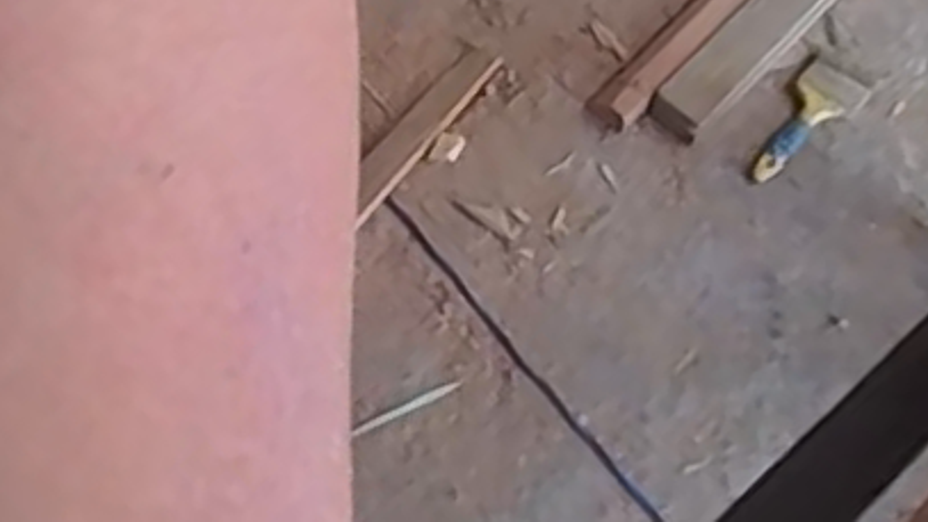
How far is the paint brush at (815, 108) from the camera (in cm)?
141.7
